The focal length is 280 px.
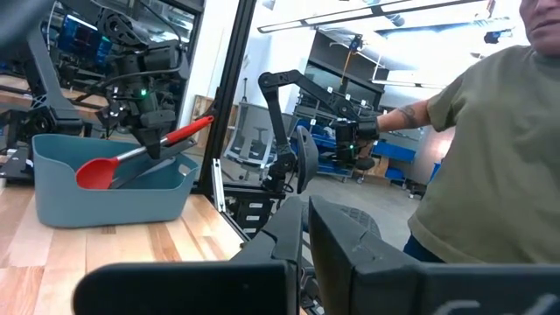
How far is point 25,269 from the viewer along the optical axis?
35.5 cm

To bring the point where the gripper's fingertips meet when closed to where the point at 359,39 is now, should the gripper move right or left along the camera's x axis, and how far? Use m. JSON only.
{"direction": "right", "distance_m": 1.304}

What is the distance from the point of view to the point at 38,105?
21.89 inches

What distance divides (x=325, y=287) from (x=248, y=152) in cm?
325.0

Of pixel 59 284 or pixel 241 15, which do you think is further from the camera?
pixel 241 15

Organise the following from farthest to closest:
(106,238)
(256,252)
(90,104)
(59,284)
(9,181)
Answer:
(90,104) → (9,181) → (106,238) → (59,284) → (256,252)

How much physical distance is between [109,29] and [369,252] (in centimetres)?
61.3

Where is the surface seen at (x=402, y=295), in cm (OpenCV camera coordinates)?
(1.8, 2.0, 4.2)

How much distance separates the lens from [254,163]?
322.1 centimetres

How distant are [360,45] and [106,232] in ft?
16.693

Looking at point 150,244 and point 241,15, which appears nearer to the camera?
point 150,244

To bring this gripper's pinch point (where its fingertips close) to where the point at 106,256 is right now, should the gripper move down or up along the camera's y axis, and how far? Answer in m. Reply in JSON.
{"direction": "down", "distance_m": 0.125}

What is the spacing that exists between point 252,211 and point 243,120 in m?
2.575

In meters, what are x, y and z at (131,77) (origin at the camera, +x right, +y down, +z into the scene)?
(-0.279, -0.154, 0.522)

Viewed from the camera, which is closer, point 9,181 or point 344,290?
point 344,290

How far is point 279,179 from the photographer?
917 millimetres

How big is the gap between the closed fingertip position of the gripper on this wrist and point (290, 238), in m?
0.040

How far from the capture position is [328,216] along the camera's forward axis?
0.280 ft

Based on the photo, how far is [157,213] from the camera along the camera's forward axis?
1.797 ft

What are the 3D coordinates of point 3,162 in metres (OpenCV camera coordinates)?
(-0.622, 0.004, 0.626)

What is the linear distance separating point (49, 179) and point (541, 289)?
1.808 ft

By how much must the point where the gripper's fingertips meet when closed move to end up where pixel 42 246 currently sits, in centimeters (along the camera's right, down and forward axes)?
(-35.6, 10.5, 29.5)

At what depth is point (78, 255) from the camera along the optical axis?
1.341 feet

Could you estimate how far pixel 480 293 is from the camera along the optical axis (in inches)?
1.46

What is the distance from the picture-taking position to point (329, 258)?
76 mm

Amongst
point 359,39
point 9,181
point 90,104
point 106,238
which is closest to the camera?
point 106,238

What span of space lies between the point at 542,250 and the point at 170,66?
0.739 metres
